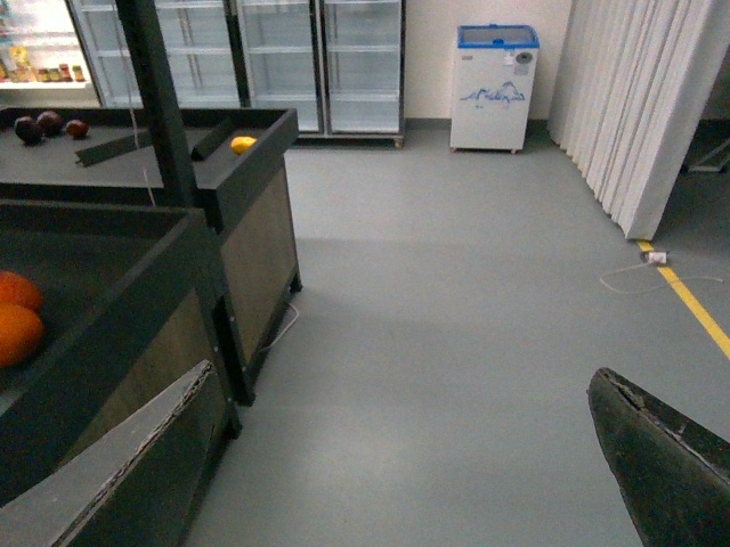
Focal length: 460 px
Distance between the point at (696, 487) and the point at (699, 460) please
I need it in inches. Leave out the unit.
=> 0.2
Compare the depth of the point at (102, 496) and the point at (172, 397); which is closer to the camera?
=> point at (102, 496)
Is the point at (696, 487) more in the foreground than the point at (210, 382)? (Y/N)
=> Y
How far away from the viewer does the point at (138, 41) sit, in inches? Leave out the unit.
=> 30.1
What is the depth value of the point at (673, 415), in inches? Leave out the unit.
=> 3.2
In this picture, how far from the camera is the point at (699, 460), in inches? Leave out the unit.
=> 2.8
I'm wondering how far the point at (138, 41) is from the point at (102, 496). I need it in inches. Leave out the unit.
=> 35.2
